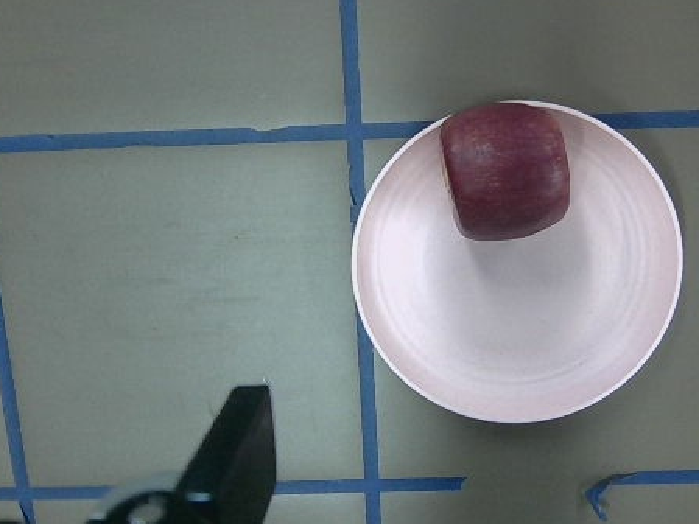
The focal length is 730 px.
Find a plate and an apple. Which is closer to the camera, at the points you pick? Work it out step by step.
Plate: at (523, 330), depth ≈ 46.6 cm
Apple: at (506, 167), depth ≈ 37.3 cm
Compare the depths: 37.3 < 46.6
Closer to the camera: apple
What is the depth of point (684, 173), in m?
0.452
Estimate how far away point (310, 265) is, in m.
0.465
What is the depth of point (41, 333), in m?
0.475
